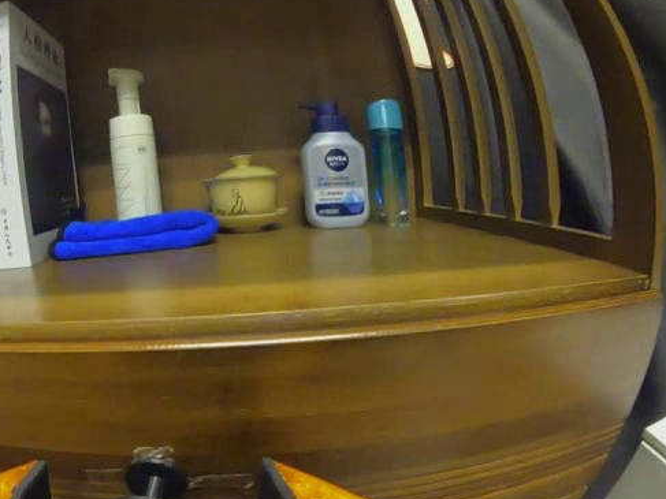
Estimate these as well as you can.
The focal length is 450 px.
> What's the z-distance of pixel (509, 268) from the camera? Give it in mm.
It's 248 mm away.
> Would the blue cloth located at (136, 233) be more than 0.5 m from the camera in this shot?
no
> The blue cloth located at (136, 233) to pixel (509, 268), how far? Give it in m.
0.276 m or so.
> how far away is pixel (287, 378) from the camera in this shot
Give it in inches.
About 6.5 in.
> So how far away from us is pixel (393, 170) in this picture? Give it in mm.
448 mm, roughly.
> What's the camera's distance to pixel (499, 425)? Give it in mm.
About 193 mm.
